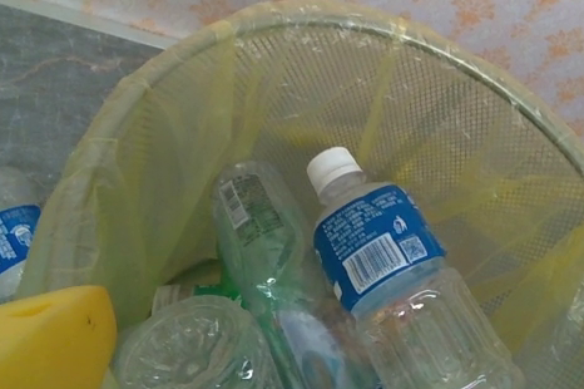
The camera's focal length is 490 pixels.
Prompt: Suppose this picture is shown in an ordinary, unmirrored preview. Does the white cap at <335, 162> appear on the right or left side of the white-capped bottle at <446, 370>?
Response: left

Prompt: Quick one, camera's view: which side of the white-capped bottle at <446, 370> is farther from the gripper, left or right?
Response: right

